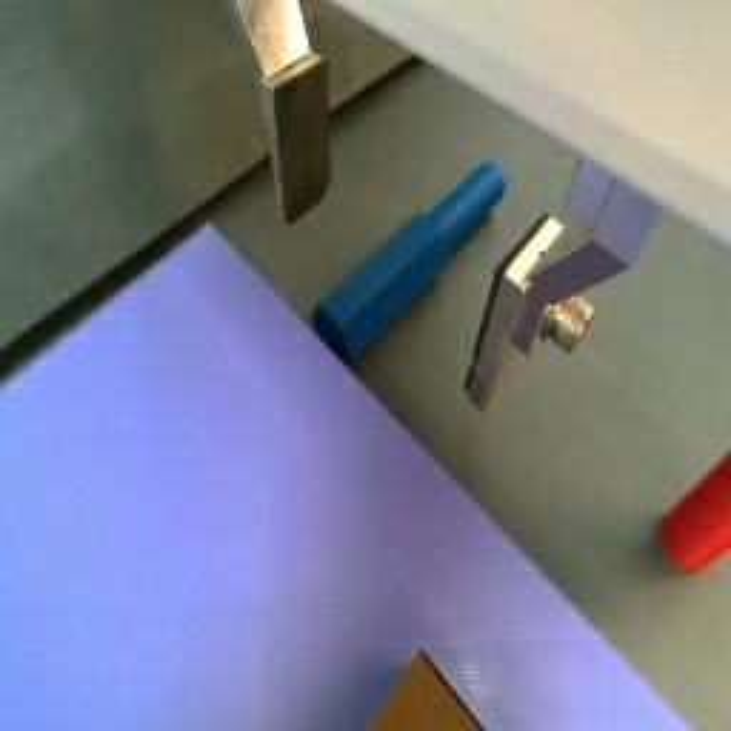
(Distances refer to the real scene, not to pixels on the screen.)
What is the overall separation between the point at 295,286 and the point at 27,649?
0.439 ft

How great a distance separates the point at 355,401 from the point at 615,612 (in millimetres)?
95

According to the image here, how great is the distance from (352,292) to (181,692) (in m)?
0.110

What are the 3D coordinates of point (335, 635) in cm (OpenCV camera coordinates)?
(-0.4, 3.6, 7.9)

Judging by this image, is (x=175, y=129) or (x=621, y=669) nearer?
(x=621, y=669)

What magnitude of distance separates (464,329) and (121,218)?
14.7cm

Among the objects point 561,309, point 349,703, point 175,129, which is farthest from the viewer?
point 175,129

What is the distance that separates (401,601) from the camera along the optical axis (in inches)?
3.21

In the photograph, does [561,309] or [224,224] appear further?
[224,224]

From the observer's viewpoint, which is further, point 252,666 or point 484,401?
point 484,401

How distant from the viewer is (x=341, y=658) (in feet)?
0.254

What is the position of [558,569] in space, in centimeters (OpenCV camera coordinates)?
(6.2, 4.6, 13.6)

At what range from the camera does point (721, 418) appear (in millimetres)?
158

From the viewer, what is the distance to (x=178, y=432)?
9.8 cm

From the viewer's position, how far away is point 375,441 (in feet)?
0.316

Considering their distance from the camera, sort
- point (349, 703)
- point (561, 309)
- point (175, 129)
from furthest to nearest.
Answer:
1. point (175, 129)
2. point (561, 309)
3. point (349, 703)

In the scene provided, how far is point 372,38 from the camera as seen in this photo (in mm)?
249

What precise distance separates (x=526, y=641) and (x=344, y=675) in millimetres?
32

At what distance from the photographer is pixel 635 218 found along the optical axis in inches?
3.34

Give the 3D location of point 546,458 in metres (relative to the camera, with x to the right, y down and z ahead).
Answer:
(0.065, 0.023, 0.153)

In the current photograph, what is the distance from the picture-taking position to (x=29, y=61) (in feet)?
0.559

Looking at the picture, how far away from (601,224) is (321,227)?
5.47 inches

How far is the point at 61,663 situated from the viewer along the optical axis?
3.07 inches
